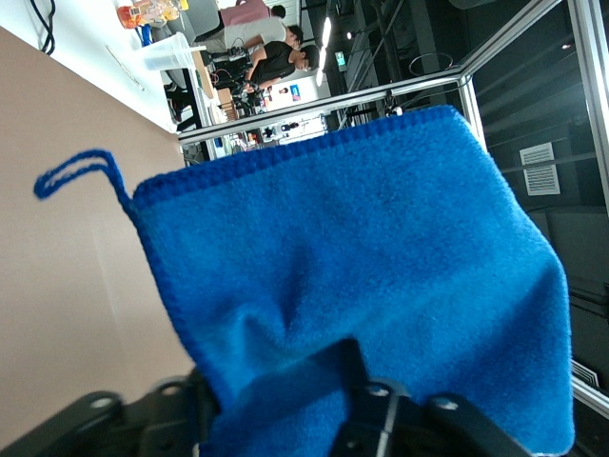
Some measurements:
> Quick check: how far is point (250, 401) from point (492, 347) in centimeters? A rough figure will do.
10
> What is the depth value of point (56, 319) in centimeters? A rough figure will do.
57
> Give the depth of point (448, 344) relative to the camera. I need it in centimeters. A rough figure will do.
15
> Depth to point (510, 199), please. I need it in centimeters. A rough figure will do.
15
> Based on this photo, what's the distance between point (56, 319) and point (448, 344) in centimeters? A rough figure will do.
62
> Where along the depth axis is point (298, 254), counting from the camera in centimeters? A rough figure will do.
13
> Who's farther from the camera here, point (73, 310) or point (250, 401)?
point (73, 310)
